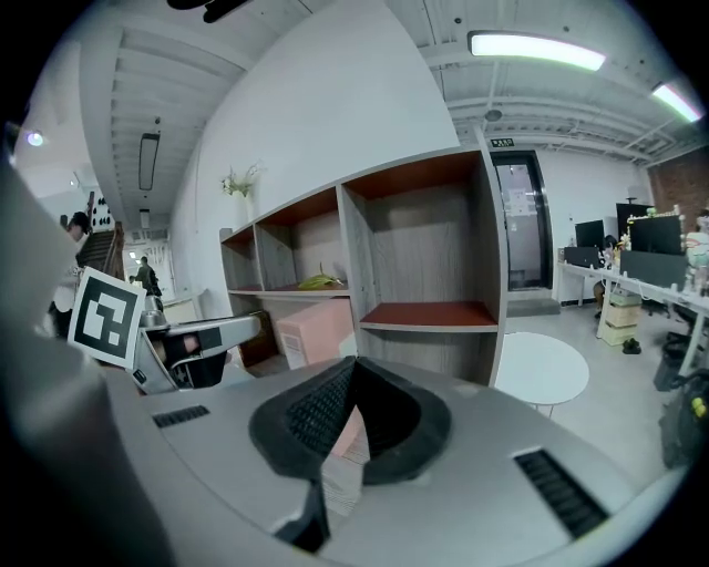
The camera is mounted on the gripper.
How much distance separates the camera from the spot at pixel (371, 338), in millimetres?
~373 mm

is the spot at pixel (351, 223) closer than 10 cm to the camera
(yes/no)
no

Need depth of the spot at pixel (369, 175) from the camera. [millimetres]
~268 mm

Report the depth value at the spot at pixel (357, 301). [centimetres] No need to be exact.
~32 cm

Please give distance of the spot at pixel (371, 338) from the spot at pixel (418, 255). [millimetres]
~222 mm

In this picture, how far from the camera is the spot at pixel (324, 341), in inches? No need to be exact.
~10 in

